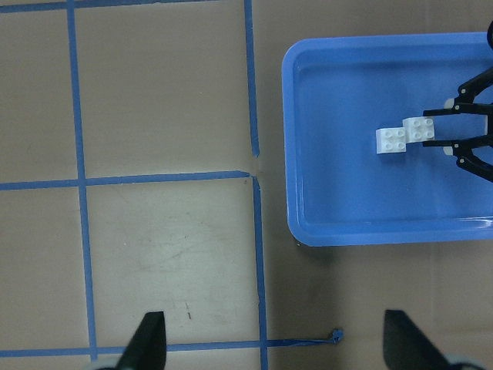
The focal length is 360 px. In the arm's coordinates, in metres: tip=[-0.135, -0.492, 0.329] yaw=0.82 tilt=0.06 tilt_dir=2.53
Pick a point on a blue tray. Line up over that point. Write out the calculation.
Blue tray: at (350, 86)
Where the gripper would land: (260, 217)
Offset right in the image ~ 0.124 m
Offset up in the image ~ 0.178 m
Image right, in the arm's axes = (cos(yaw), sin(yaw)) = (cos(0.82), sin(0.82)) = (0.682, 0.731)
Image up, in the arm's axes = (-sin(yaw), cos(yaw)) = (-0.731, 0.682)
Move = offset right * image right + offset up * image up = 0.124 * (0.682, 0.731) + 0.178 * (-0.731, 0.682) = (-0.046, 0.212) m
New position = tip + move = (-0.135, -0.492) + (-0.046, 0.212) = (-0.181, -0.280) m
Distance to move = sqrt((-0.046)**2 + 0.212**2) = 0.217 m
Lined up already (within 0.02 m)? 0.217 >= 0.02, so no
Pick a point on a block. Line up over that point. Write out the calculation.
Block: at (390, 139)
Where the gripper would land: (260, 217)
Offset right in the image ~ 0.171 m
Offset up in the image ~ 0.104 m
Image right, in the arm's axes = (cos(yaw), sin(yaw)) = (cos(0.82), sin(0.82)) = (0.682, 0.731)
Image up, in the arm's axes = (-sin(yaw), cos(yaw)) = (-0.731, 0.682)
Move = offset right * image right + offset up * image up = 0.171 * (0.682, 0.731) + 0.104 * (-0.731, 0.682) = (0.041, 0.196) m
New position = tip + move = (-0.135, -0.492) + (0.041, 0.196) = (-0.094, -0.296) m
Distance to move = sqrt(0.041**2 + 0.196**2) = 0.200 m
Lined up already (within 0.02 m)? 0.200 >= 0.02, so no
